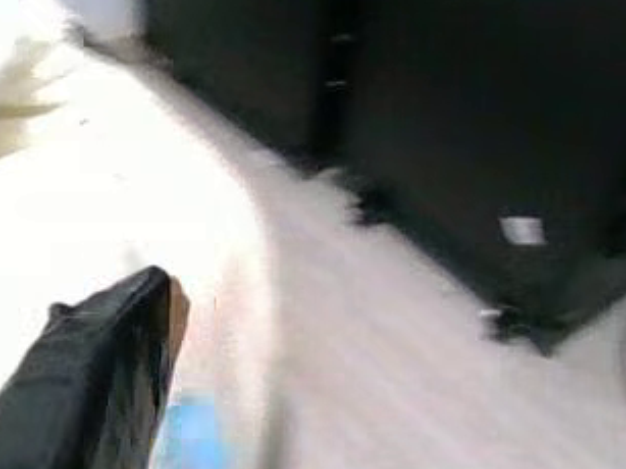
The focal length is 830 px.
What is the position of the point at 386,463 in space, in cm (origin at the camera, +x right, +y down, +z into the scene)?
(8.9, 27.6, 100.5)

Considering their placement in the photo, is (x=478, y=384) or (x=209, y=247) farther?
(x=478, y=384)

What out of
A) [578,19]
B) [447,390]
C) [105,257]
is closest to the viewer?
[105,257]

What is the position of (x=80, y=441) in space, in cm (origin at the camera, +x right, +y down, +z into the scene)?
(-2.0, 1.8, 7.3)

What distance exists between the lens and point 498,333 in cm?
116.6

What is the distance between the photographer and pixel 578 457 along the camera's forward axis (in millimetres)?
1032

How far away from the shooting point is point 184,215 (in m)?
0.600

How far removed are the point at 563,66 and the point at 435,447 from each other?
486 millimetres

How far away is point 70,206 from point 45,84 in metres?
0.075

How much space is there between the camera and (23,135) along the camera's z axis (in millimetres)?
483

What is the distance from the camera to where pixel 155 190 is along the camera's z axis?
600 mm

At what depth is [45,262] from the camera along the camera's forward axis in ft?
1.503

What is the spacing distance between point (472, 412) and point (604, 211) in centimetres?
31.4

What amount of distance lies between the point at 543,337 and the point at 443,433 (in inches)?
8.52

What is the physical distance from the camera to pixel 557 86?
92.2cm

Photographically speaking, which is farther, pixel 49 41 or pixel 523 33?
pixel 523 33

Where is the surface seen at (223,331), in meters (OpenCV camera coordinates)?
(-0.064, 0.069, 0.597)

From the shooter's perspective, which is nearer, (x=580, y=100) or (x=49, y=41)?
(x=49, y=41)

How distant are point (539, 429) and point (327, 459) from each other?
0.918 feet

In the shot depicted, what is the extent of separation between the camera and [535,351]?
1.155m

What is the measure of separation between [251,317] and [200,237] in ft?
0.247

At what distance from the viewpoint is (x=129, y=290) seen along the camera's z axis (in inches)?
3.96

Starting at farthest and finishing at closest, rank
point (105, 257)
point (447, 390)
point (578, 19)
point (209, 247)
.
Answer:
point (447, 390)
point (578, 19)
point (209, 247)
point (105, 257)
